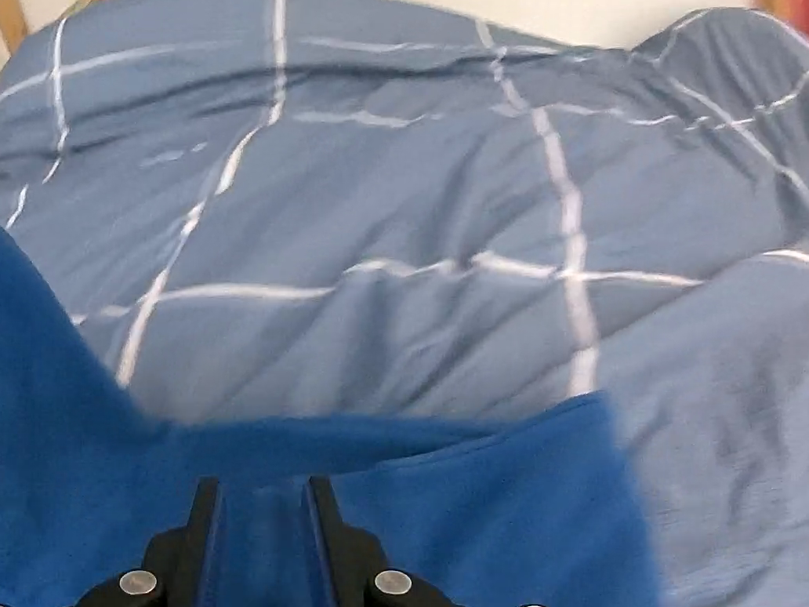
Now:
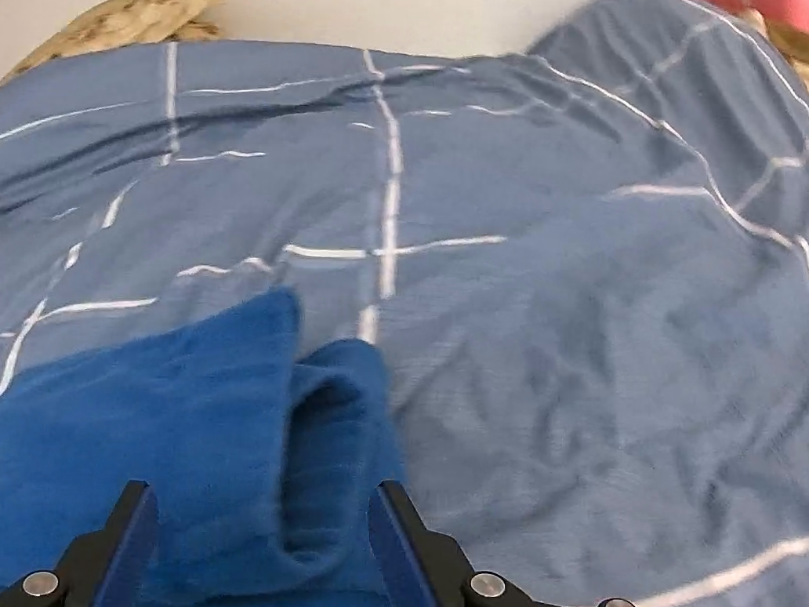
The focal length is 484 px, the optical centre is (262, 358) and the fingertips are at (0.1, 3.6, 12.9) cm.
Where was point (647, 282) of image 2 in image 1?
[806, 362]
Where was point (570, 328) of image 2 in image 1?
[751, 402]
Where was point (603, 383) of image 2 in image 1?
[776, 465]
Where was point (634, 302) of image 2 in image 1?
[798, 382]
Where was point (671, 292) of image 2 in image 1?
out of view
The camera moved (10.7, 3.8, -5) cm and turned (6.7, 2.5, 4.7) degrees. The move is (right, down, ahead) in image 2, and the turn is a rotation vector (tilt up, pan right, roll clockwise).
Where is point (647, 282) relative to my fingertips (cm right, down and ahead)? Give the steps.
Same point in image 1: (806, 362)
Lens distortion: too large to triangulate
Depth ≈ 22.1 cm
Right of the camera ≈ 23.4 cm
Down from the camera ≈ -4.6 cm
Offset = (right, down, depth) - fingertips = (23.4, -4.6, 22.1) - (0.1, 3.6, 12.9) = (23.3, -8.2, 9.2) cm
Would the fingertips close on that exact spot? no
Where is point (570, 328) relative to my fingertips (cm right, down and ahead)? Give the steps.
Same point in image 1: (751, 402)
Lens distortion: too large to triangulate
Depth ≈ 22.6 cm
Right of the camera ≈ 16.9 cm
Down from the camera ≈ -1.6 cm
Offset = (right, down, depth) - fingertips = (16.9, -1.6, 22.6) - (0.1, 3.6, 12.9) = (16.8, -5.2, 9.7) cm
Would the fingertips close on that exact spot? no
